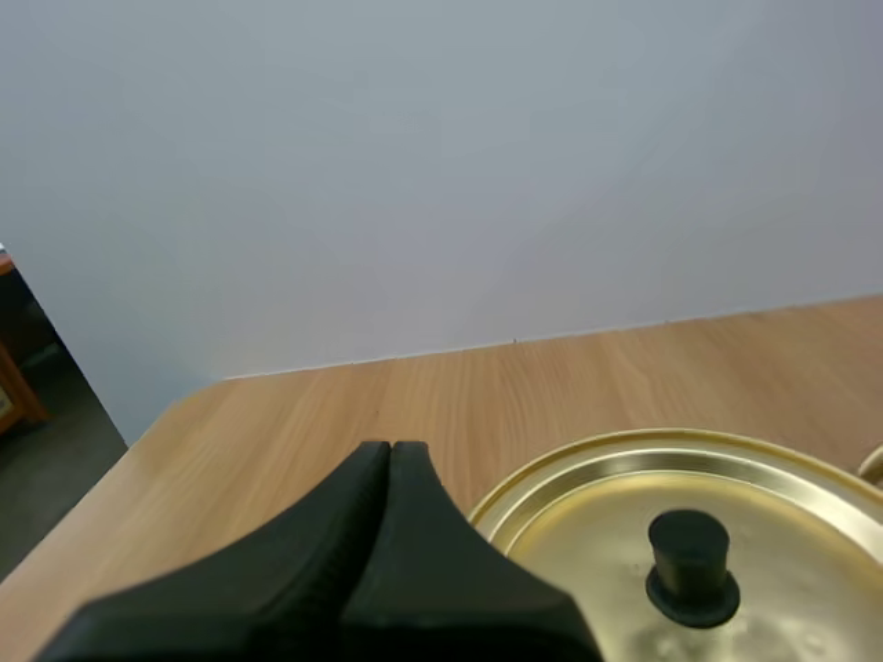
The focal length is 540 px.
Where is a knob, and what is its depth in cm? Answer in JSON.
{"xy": [689, 564], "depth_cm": 15.6}
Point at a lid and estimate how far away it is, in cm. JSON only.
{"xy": [609, 533], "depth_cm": 21.0}
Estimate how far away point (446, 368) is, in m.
0.486
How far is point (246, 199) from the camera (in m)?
0.453
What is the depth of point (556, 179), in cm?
43.3
